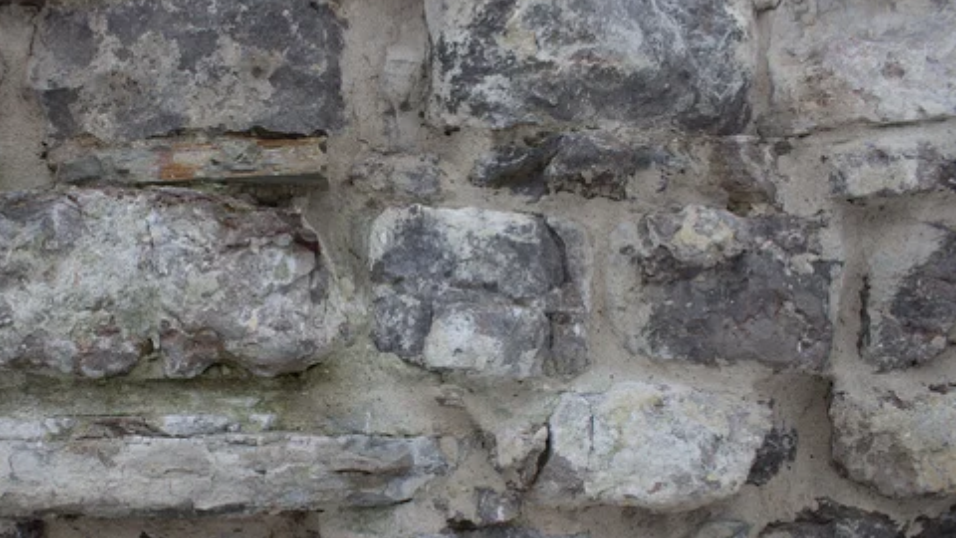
Q1. Camera-to-large flat stone slab located at (x=76, y=285) range (feet)? Answer in JSON.
A1. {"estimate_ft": 4.5}

Q2. Is the separation between the dark gray stone located at (x=190, y=66) and the camera under 3 feet? Answer in JSON.
A2. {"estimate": false}

Q3. At what distance from the camera does the spot at pixel (x=335, y=531) appear (feet)? Answer in JSON.
A3. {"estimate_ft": 4.6}

Q4. Let me check the distance from the irregular stone block located at (x=112, y=469) to the dark gray stone located at (x=190, y=66). Give it in feet. Answer in JSON.
A4. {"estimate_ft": 1.1}

Q5. How far away from the viewer does the spot at pixel (x=475, y=333) sit (feet)? Answer in JSON.
A5. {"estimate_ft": 4.6}

Q6. For this image, determine the depth of the irregular stone block located at (x=112, y=469). Give it in feet. Answer in JSON.
A6. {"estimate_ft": 4.5}

Q7. Checking: how far is the large flat stone slab located at (x=76, y=285) from the spot at pixel (x=411, y=497) (feet)? Answer in JSON.
A7. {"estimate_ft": 1.0}

